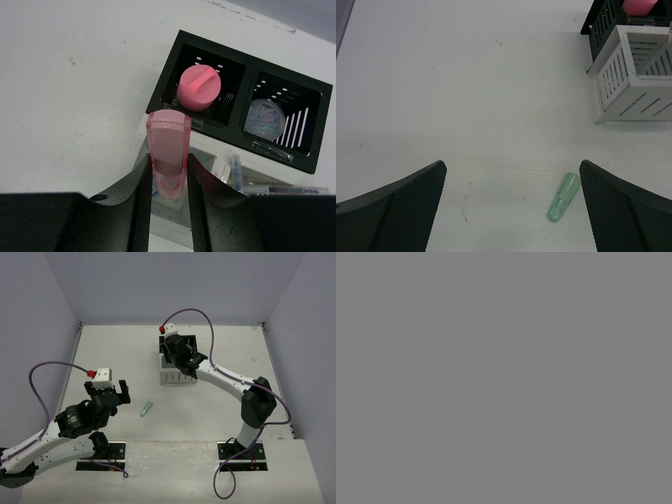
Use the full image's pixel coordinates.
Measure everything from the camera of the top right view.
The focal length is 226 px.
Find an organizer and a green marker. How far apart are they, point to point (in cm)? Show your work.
Organizer: at (646, 118), depth ≈ 40.2 cm
Green marker: at (563, 197), depth ≈ 36.0 cm
Offset in the image plane ≈ 20.4 cm
Depth offset = 40.2 - 36.0 = 4.2 cm
Distance = √(offset in the image plane² + depth offset²) = √(20.4² + 4.2²) = 20.8 cm
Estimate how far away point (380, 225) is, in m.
0.083
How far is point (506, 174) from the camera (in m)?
0.375
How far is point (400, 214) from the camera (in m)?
0.097
